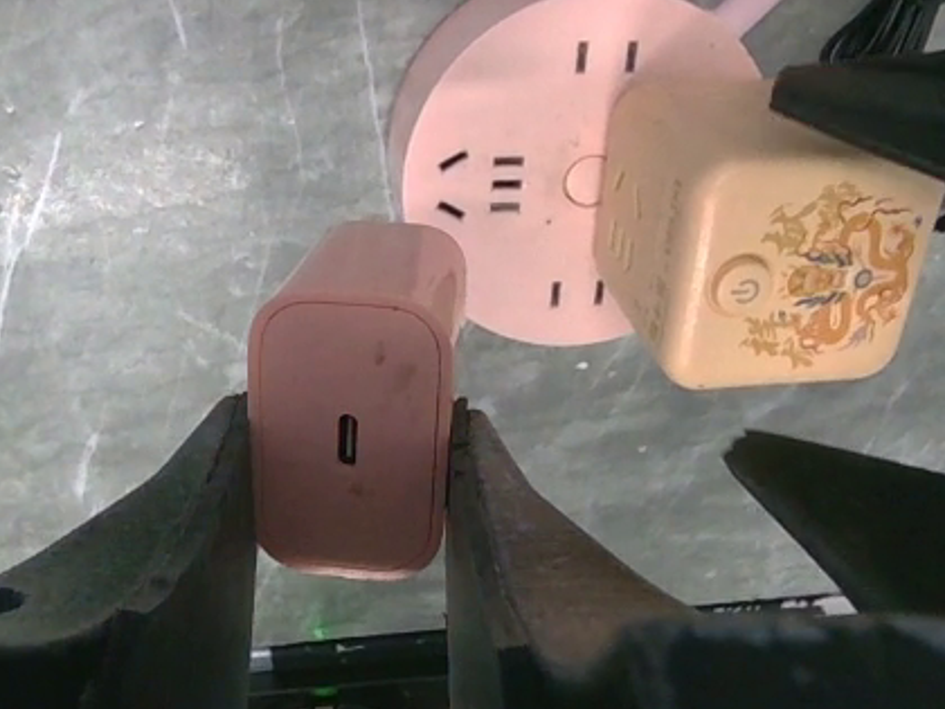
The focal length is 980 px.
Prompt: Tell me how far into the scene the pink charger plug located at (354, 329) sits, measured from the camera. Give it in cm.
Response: 12.5cm.

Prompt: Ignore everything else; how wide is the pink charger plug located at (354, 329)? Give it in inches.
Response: 1.1in.

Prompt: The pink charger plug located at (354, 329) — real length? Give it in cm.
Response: 5.4cm.

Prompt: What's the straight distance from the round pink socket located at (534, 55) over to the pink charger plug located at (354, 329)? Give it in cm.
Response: 13.4cm.

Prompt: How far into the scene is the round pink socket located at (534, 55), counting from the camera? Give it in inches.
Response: 9.3in.

